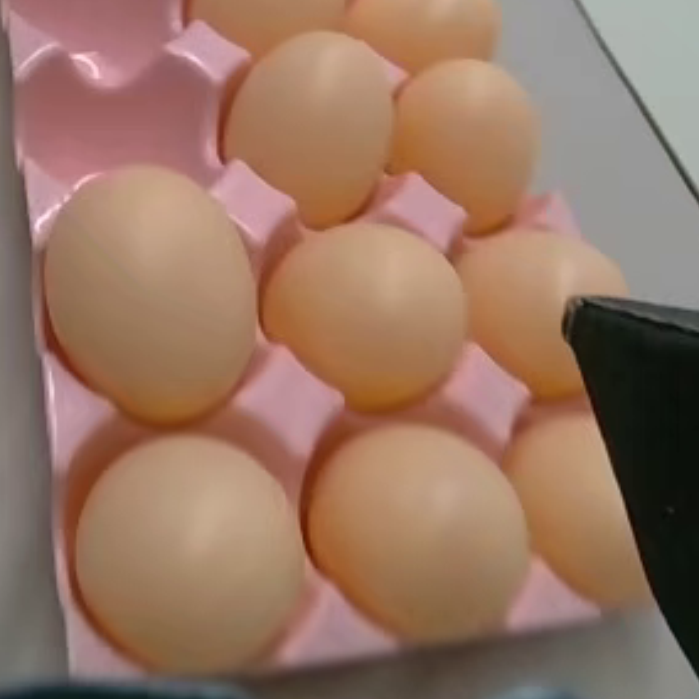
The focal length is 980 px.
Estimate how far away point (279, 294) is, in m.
0.201
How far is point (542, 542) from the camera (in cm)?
18.7
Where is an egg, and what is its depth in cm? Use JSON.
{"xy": [146, 276], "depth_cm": 17.2}
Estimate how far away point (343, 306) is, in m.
0.192
